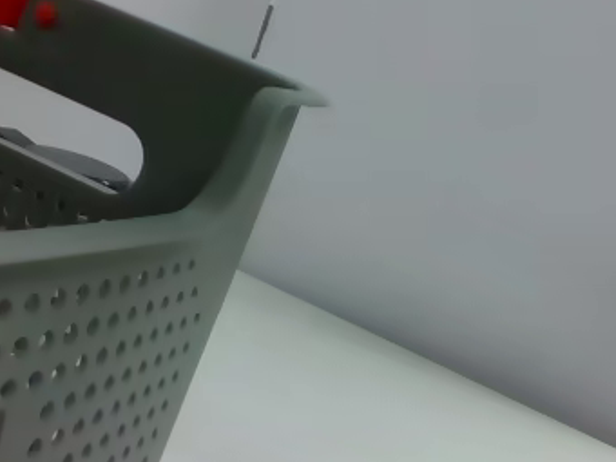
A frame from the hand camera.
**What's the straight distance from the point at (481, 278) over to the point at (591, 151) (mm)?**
approximately 125 mm

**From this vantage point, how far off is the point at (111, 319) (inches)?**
approximately 11 in

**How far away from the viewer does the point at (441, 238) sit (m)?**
approximately 0.86 m

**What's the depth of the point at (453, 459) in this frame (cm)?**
approximately 65 cm

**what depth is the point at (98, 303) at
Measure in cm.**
approximately 26 cm

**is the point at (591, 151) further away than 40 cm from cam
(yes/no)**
yes

